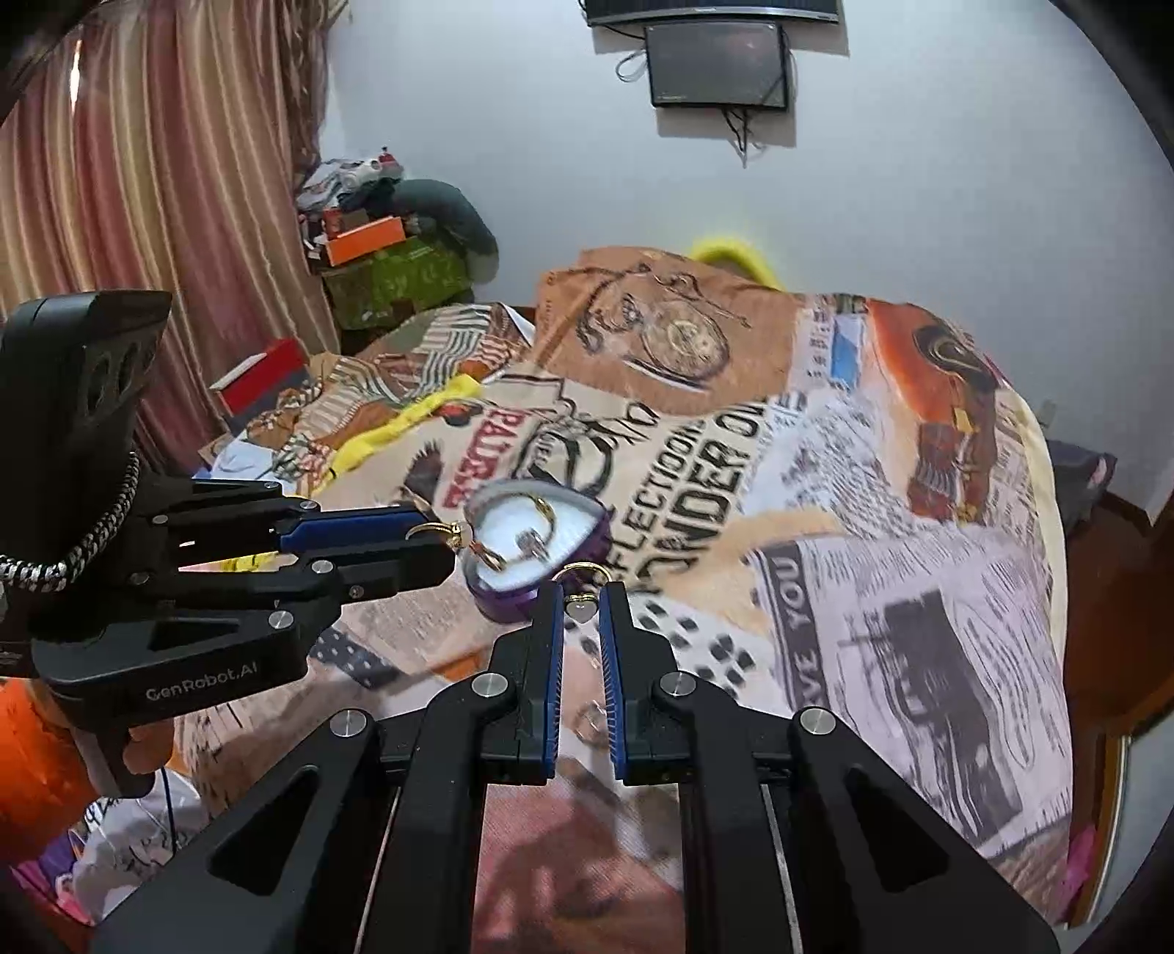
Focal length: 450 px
The box is how far from the camera? Its depth is about 265 millimeters.
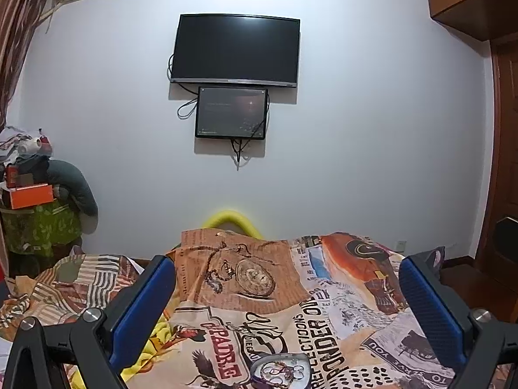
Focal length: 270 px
The small screen is how far from the camera? Its depth is about 1432 millimeters.
